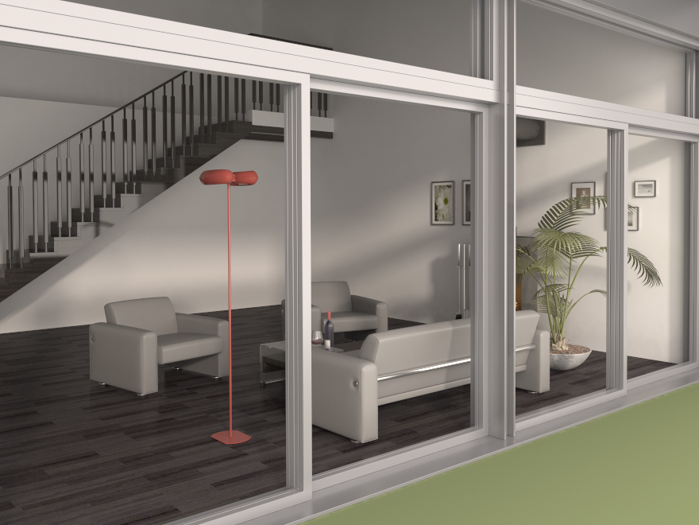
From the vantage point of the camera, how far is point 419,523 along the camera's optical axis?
11.4ft

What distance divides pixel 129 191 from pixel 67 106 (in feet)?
4.71

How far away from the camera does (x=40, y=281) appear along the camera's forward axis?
922cm

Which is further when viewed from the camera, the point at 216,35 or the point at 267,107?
the point at 267,107

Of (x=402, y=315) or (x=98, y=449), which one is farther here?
(x=402, y=315)

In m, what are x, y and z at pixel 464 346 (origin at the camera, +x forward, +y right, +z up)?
(5.26, 0.85, -0.62)

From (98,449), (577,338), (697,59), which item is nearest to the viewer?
(98,449)

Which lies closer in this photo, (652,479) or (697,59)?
(652,479)

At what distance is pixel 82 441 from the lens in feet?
15.5

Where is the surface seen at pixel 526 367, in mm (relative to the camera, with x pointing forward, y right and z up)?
(5919, 1470, -867)

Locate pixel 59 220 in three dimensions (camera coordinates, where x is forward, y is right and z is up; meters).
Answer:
(8.37, -3.47, 0.50)

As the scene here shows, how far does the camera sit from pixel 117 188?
9597 mm

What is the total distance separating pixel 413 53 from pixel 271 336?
430cm

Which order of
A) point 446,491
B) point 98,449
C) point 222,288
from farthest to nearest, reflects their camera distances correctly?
point 222,288 → point 98,449 → point 446,491

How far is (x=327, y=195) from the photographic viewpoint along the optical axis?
1119cm

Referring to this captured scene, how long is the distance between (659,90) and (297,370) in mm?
5305

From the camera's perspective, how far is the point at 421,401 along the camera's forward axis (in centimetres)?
570

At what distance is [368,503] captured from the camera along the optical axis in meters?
3.73

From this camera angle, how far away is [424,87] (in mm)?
4097

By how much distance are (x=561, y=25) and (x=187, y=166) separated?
5.03 m

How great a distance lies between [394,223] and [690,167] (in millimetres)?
4254

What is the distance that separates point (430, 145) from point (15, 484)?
6.84m

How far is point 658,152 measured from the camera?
7096mm
